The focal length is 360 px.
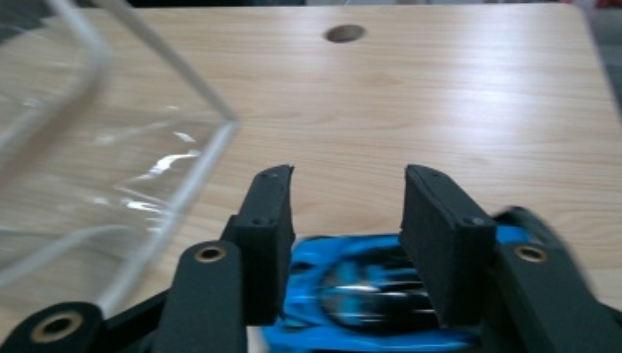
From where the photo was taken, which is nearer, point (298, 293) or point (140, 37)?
point (298, 293)

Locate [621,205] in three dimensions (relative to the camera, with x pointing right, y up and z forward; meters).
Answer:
(0.184, -0.017, 0.208)

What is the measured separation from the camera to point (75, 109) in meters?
0.395

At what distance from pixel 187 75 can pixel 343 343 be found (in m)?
0.214

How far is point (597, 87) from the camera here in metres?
0.286

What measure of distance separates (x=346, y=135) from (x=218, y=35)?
281mm

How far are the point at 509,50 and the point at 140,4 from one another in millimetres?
1522

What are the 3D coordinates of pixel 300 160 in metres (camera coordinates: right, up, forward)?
(-0.008, 0.012, 0.280)

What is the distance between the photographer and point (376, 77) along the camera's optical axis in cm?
34.6

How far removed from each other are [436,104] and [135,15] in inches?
9.11

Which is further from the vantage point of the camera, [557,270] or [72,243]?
[72,243]

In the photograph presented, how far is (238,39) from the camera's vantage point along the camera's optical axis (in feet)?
1.499

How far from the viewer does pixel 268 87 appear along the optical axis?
36.4 centimetres

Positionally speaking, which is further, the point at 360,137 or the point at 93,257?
the point at 360,137

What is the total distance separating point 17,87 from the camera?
45.6 centimetres

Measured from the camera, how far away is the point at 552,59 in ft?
1.056

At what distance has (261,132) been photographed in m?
0.312

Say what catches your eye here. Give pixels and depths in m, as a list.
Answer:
- blue toy car [366, 305]: 0.163 m
